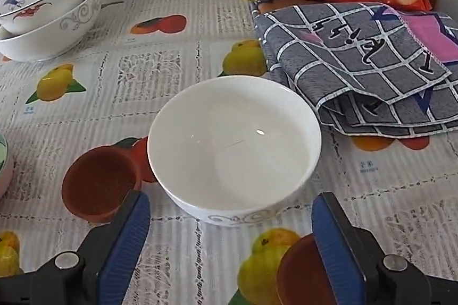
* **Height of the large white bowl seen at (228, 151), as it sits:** 6 cm
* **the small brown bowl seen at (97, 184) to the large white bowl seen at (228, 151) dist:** 12 cm
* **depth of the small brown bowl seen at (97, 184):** 26 cm
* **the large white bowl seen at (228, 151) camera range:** 27 cm
